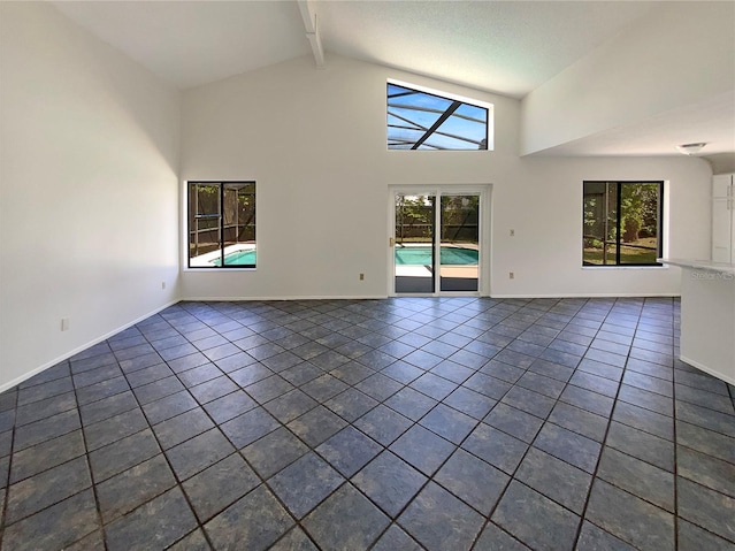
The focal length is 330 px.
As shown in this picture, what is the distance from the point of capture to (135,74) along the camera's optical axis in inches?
167

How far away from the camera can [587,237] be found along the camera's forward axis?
5.74 m

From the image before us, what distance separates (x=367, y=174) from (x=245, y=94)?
2.33 meters

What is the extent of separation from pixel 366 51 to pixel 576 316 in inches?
193

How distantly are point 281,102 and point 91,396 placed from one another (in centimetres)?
476

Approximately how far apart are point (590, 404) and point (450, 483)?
4.57 ft

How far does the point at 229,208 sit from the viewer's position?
221 inches

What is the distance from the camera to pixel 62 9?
3.09m

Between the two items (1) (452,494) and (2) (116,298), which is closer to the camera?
(1) (452,494)

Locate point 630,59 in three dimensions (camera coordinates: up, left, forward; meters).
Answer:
(2.10, -2.57, 3.25)

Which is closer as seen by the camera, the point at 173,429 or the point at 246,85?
the point at 173,429

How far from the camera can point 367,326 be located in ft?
13.8

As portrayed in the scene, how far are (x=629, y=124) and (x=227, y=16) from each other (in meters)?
4.63

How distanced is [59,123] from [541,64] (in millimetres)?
5359

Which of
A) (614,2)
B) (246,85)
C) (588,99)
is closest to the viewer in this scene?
(614,2)

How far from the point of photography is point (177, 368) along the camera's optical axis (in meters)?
3.00

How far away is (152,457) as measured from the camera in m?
1.84

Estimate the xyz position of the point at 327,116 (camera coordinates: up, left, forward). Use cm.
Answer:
(258, 65, 543)

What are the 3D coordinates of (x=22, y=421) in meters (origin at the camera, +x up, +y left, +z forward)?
(-0.95, 2.24, 2.16)

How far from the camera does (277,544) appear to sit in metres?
1.33

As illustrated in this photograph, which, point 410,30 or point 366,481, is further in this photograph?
point 410,30

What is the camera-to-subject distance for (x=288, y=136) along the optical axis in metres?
5.43

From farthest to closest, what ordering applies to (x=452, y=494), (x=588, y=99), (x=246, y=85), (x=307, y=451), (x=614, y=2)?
(x=246, y=85) → (x=588, y=99) → (x=614, y=2) → (x=307, y=451) → (x=452, y=494)
